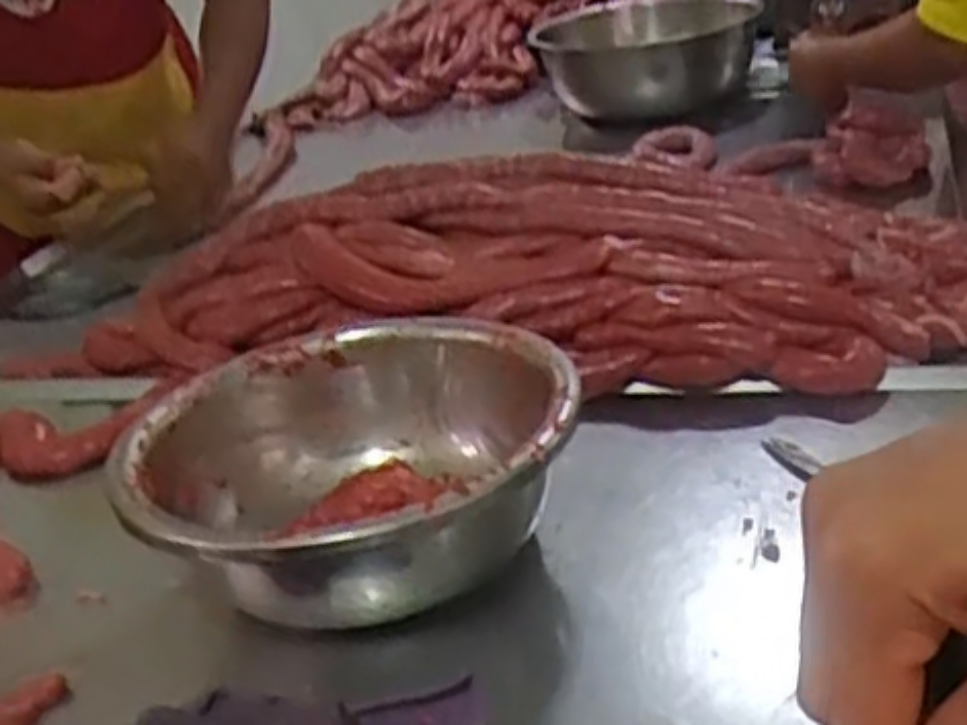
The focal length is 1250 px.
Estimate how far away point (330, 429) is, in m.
0.769
